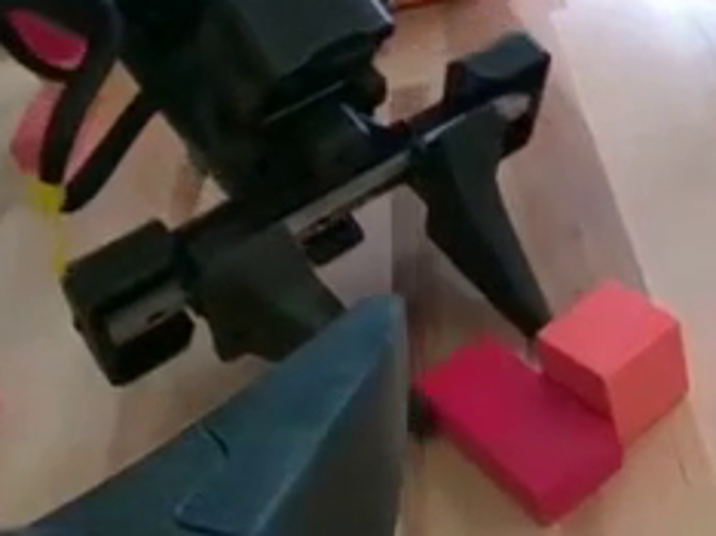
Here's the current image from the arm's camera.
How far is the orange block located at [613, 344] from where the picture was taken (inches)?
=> 11.0in.
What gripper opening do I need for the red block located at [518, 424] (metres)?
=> 0.030m.
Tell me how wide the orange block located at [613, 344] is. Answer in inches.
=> 1.6in.
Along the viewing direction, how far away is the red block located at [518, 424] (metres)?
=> 0.281m.
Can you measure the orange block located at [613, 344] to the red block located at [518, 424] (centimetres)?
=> 3.5cm.
